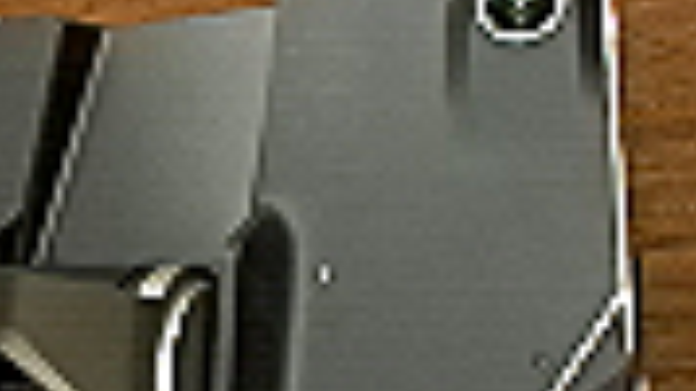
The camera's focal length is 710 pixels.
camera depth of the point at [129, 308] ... 0.343 metres
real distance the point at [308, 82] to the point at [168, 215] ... 0.141 metres
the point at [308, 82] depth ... 0.491 metres
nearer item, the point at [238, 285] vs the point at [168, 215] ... the point at [238, 285]
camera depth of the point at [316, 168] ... 0.462 metres
